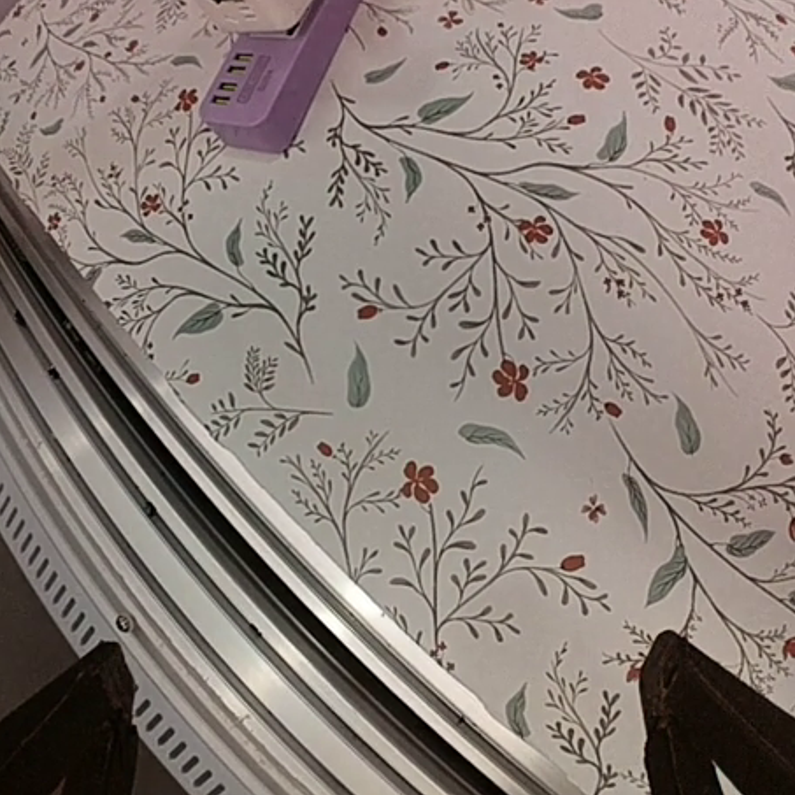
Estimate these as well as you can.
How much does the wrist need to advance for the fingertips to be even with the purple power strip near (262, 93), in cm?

27.1 centimetres

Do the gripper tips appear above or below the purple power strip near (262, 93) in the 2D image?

below

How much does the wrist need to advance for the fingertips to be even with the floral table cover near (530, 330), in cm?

19.1 centimetres

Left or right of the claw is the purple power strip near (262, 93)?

left

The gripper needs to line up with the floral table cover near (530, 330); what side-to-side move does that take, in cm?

right 7.0 centimetres

